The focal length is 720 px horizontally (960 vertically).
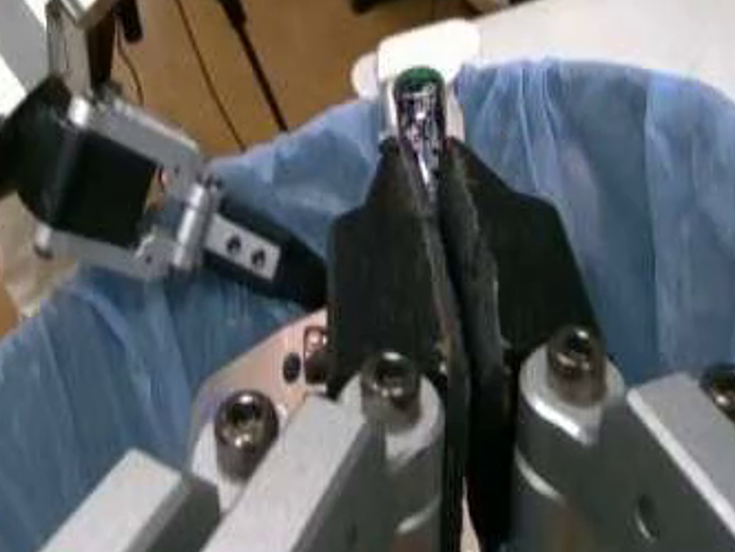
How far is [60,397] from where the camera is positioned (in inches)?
9.32

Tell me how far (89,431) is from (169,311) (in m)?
0.04

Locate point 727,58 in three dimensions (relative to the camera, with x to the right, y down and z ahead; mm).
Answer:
(277, -126, 546)

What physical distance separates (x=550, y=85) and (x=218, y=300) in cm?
13.5

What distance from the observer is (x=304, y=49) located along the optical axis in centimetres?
214.5

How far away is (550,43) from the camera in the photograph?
57.2cm

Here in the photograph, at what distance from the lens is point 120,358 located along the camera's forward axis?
25.4cm

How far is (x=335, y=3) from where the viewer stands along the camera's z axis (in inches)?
90.77

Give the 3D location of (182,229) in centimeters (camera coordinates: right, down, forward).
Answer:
(-6.5, -1.3, 25.1)

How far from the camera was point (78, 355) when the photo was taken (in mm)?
243

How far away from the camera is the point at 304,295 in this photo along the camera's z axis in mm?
279

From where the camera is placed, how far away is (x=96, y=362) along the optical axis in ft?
0.81

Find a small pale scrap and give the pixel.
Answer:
(415, 98)

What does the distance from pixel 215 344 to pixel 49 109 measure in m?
0.09
